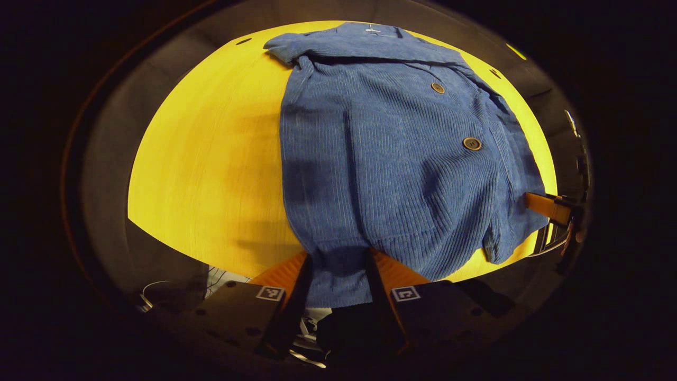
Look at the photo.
Prompt: the camera and the blue shirt at (392, 159) less than 10 cm apart?
Response: No.

Prompt: Range to the yellow table at (211, 169)?
Response: 15.3 cm.

Prompt: Checking: how far is the spot at (198, 234) from my camera right now?
Response: 14.5 cm.

Prompt: Estimate the camera's range to the spot at (271, 295).
Response: 6.9 cm.

Prompt: Which sits closer to the camera, the spot at (263, 154) or the spot at (438, 244), in this frame?
Response: The spot at (438, 244).

